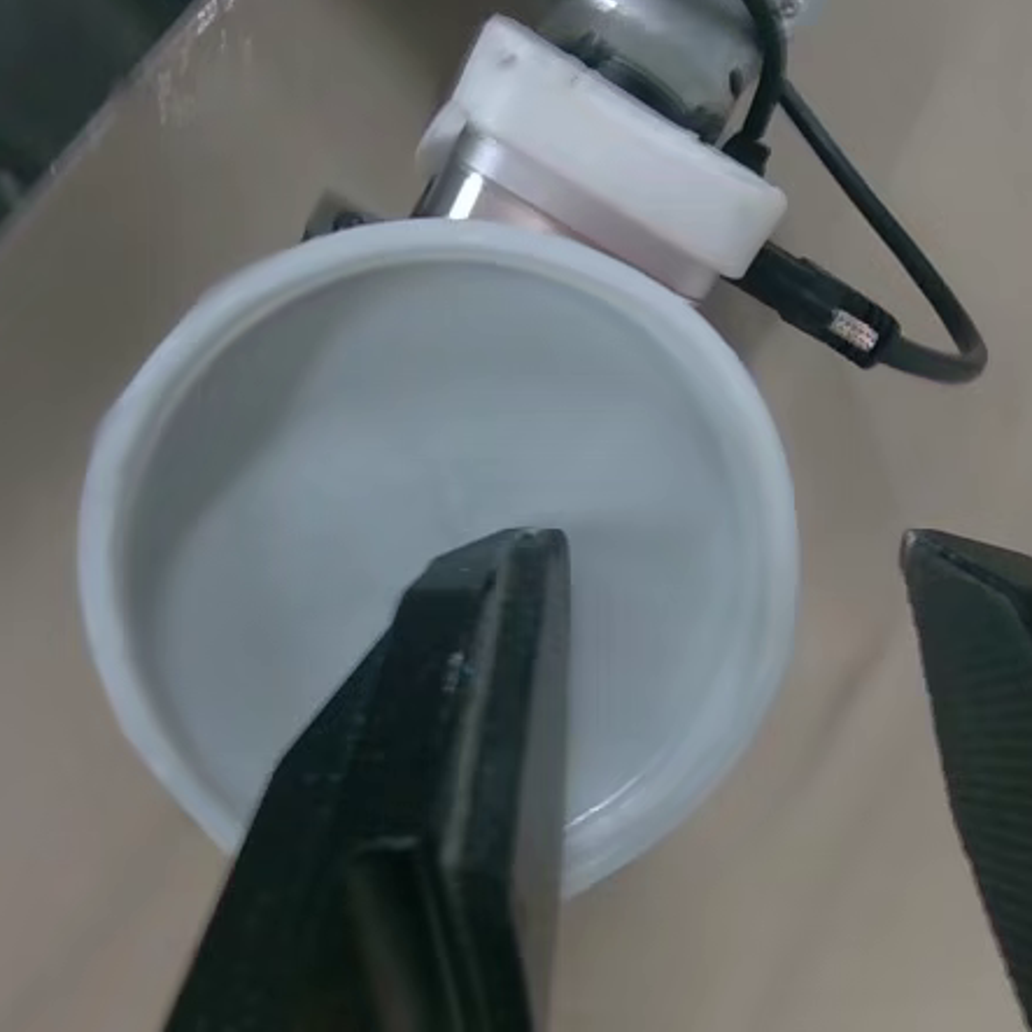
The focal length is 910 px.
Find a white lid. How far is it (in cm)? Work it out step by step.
Location: (394, 392)
Edge pixels: (85, 503), (795, 590)
Span in the image = √((795 - 85)² + (590 - 503)²) = 715 px
Physical span ≈ 6.6 cm
Distance = focal length · physical span / span in the image = 910 · 6.6 / 715 = 8.4 cm
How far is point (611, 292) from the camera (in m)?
0.086
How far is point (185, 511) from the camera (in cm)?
8.6
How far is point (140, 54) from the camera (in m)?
0.213
